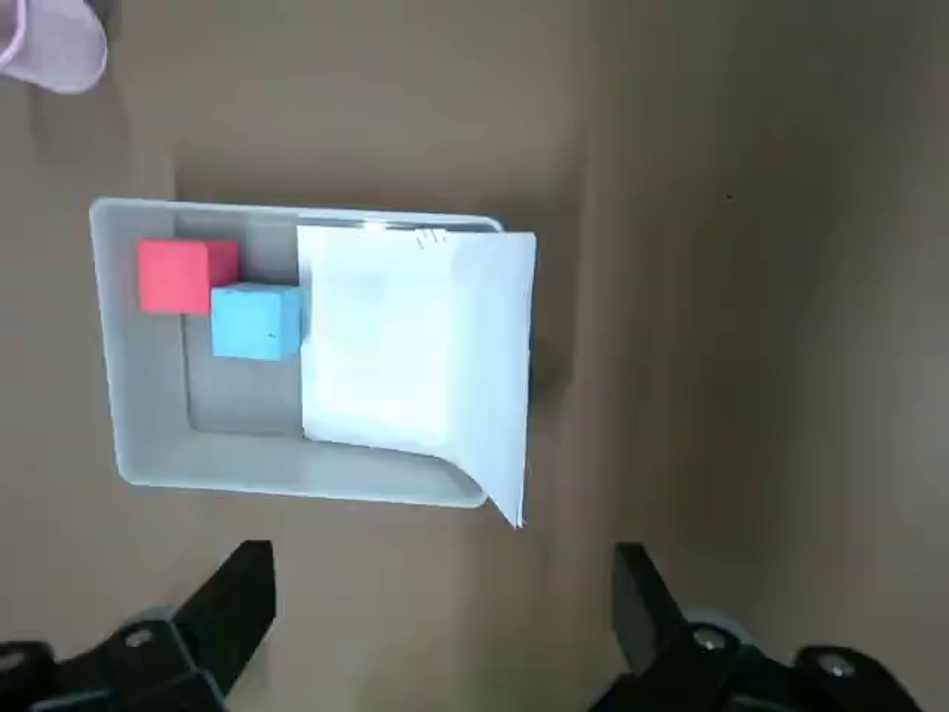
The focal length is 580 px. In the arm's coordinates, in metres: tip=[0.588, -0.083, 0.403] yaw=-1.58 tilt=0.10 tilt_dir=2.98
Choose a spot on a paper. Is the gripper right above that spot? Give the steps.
Paper: pixel (417, 352)
Spot straight below the gripper: (481, 326)
Gap right in the picture ≈ -0.064 m
Gap up in the picture ≈ -0.031 m
Picture right, in the arm's axes = (cos(yaw), sin(yaw)) = (cos(-1.58), sin(-1.58)) = (-0.009, -1.000)
Picture up, in the arm's axes = (-sin(yaw), cos(yaw)) = (1.000, -0.009)
Move = gap right × picture right + gap up × picture up = -0.064 × (-0.009, -1.000) + (-0.031) × (1.000, -0.009) = (-0.030, 0.064) m
Target = tip + move = (0.588, -0.083) + (-0.030, 0.064) = (0.558, -0.019) m
Length of the move = √((-0.030)² + 0.064²) = 0.071 m
Lined up (within 0.02 m)? 0.071 ≥ 0.02, so no
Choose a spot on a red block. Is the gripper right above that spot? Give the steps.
Red block: pixel (180, 270)
Spot straight below the gripper: (481, 326)
Gap right in the picture ≈ -0.255 m
Gap up in the picture ≈ 0.055 m
Picture right, in the arm's axes = (cos(yaw), sin(yaw)) = (cos(-1.58), sin(-1.58)) = (-0.009, -1.000)
Picture up, in the arm's axes = (-sin(yaw), cos(yaw)) = (1.000, -0.009)
Move = gap right × picture right + gap up × picture up = -0.255 × (-0.009, -1.000) + 0.055 × (1.000, -0.009) = (0.057, 0.255) m
Target = tip + move = (0.588, -0.083) + (0.057, 0.255) = (0.645, 0.172) m
Length of the move = √(0.057² + 0.255²) = 0.261 m
Lined up (within 0.02 m)? 0.261 ≥ 0.02, so no
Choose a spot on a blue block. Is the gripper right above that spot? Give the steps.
Blue block: pixel (255, 318)
Spot straight below the gripper: (481, 326)
Gap right in the picture ≈ -0.193 m
Gap up in the picture ≈ 0.013 m
Picture right, in the arm's axes = (cos(yaw), sin(yaw)) = (cos(-1.58), sin(-1.58)) = (-0.009, -1.000)
Picture up, in the arm's axes = (-sin(yaw), cos(yaw)) = (1.000, -0.009)
Move = gap right × picture right + gap up × picture up = -0.193 × (-0.009, -1.000) + 0.013 × (1.000, -0.009) = (0.015, 0.193) m
Target = tip + move = (0.588, -0.083) + (0.015, 0.193) = (0.603, 0.110) m
Length of the move = √(0.015² + 0.193²) = 0.194 m
Lined up (within 0.02 m)? 0.194 ≥ 0.02, so no
